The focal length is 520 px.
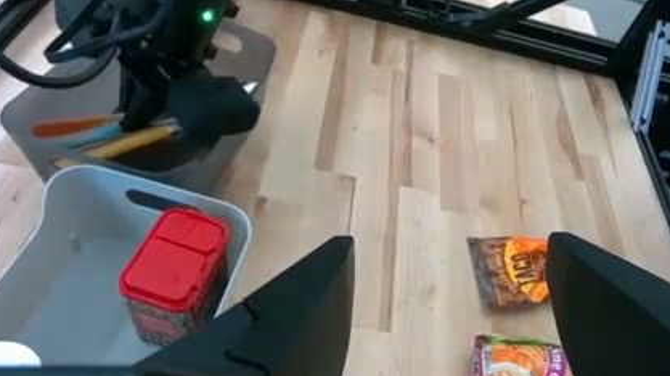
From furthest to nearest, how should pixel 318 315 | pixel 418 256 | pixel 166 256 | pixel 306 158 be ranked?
pixel 306 158 → pixel 418 256 → pixel 166 256 → pixel 318 315

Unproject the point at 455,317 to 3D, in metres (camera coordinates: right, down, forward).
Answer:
(0.104, 0.111, 0.442)

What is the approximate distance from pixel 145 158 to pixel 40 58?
0.213 meters

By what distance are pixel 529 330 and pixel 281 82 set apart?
36.2 centimetres

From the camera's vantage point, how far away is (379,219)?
1.621ft

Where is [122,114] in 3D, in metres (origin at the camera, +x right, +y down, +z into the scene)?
(-0.169, -0.060, 0.443)

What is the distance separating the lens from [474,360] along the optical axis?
1.307ft

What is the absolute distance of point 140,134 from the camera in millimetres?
422

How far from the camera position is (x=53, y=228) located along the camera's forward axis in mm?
401

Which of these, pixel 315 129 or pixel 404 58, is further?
pixel 404 58

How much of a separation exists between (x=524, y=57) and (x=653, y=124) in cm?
25.3

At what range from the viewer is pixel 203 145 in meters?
0.425

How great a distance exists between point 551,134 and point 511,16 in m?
0.178

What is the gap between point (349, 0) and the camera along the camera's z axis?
2.250 feet

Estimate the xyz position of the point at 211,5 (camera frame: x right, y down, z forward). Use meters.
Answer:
(-0.088, -0.132, 0.383)

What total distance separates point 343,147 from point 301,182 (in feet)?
0.218

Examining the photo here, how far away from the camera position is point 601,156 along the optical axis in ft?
1.980

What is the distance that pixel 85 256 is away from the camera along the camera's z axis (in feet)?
1.395

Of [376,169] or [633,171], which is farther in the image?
[633,171]

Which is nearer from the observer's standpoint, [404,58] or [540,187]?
[540,187]

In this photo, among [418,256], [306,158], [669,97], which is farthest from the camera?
[669,97]

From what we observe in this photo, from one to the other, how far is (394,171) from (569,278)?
0.446 m

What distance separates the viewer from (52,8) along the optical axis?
591mm
